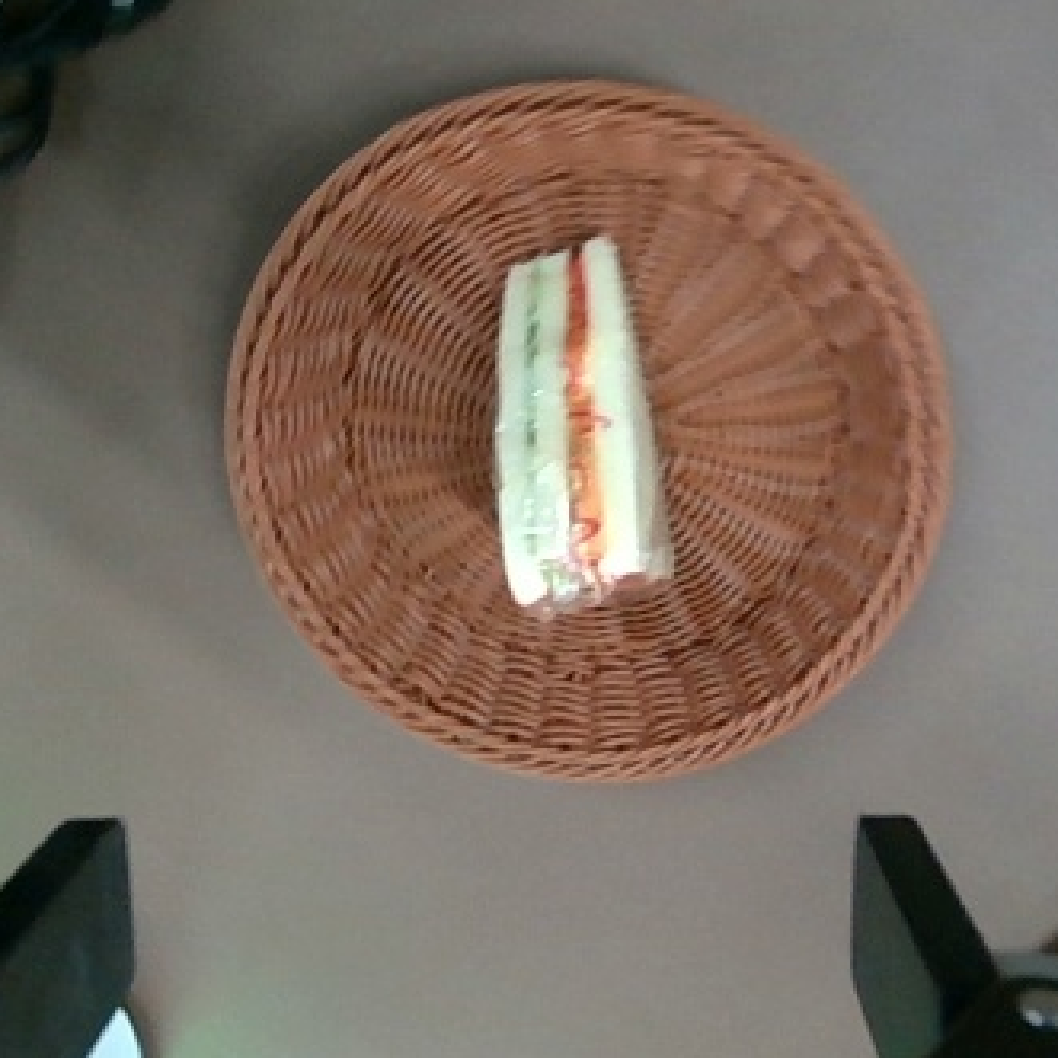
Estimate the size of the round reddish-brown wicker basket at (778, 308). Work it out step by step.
True size ~ 29.2 cm
Edge pixels: (228, 431), (947, 431)
Size in the image = 947 - 228 = 719 px
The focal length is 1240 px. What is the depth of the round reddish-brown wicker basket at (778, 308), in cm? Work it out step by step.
Distance = focal length * true size / size in the image = 1240 * 29.2 / 719 = 50.4 cm
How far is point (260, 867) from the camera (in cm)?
62.4
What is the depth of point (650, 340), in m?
0.53
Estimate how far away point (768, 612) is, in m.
0.56
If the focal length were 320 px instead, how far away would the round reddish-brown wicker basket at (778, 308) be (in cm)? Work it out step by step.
Distance = focal length * true size / size in the image = 320 * 29.2 / 719 = 13.0 cm
